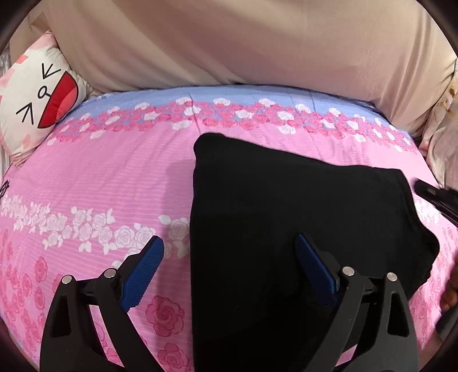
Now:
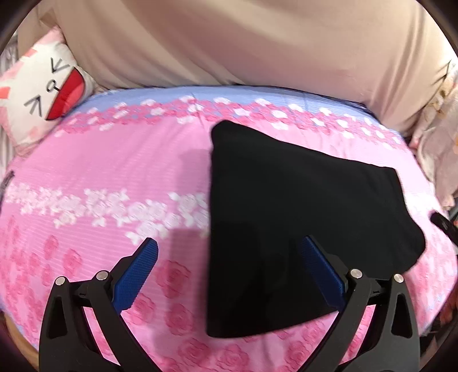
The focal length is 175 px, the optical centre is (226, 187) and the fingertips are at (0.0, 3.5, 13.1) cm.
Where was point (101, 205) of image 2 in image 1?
[87, 228]
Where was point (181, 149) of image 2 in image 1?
[174, 159]
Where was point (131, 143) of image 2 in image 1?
[121, 153]
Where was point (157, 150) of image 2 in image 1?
[147, 161]
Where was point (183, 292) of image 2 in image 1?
[176, 332]
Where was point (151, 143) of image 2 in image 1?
[142, 152]
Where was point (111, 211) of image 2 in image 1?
[96, 234]
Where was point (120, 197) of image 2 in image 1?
[106, 218]
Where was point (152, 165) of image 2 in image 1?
[141, 180]
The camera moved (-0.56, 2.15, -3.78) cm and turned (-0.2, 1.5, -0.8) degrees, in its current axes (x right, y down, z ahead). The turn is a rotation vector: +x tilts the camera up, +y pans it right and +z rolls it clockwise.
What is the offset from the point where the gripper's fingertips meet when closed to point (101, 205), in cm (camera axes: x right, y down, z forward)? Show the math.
In image 1: (87, 228)
Lens distortion: too large to triangulate
Depth ≈ 19.7 cm
Right of the camera ≈ -17.3 cm
Down from the camera ≈ 2.6 cm
From the fingertips = (right, down, depth) - fingertips = (-17.3, 2.6, 19.7) - (0.0, 3.5, 13.1) = (-17.3, -0.9, 6.6) cm
Would the fingertips close on that exact spot? no
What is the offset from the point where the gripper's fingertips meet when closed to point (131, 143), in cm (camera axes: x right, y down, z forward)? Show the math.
In image 1: (121, 153)
Lens distortion: too large to triangulate
Depth ≈ 28.5 cm
Right of the camera ≈ -17.6 cm
Down from the camera ≈ -8.1 cm
From the fingertips = (right, down, depth) - fingertips = (-17.6, -8.1, 28.5) - (0.0, 3.5, 13.1) = (-17.6, -11.6, 15.4) cm
Would the fingertips close on that exact spot? no
